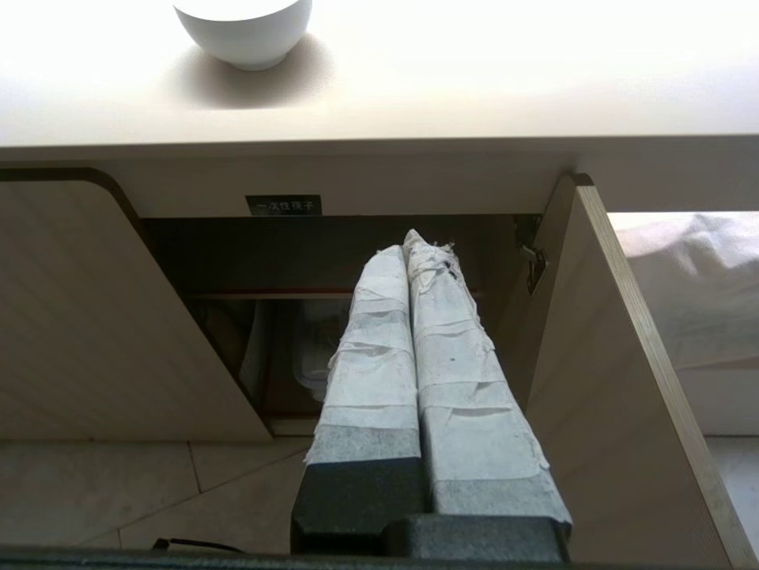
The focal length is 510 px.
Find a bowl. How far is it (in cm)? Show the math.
Pixel: (248, 30)
Edges: (190, 35), (303, 35)
Size in the image = 303 - 190 = 113 px
True size: about 8.6 cm
Distance = focal length * true size / size in the image = 510 * 8.6 / 113 = 38.8 cm
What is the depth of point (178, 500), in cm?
113.6
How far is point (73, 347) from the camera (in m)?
0.705
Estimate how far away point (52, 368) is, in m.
0.779
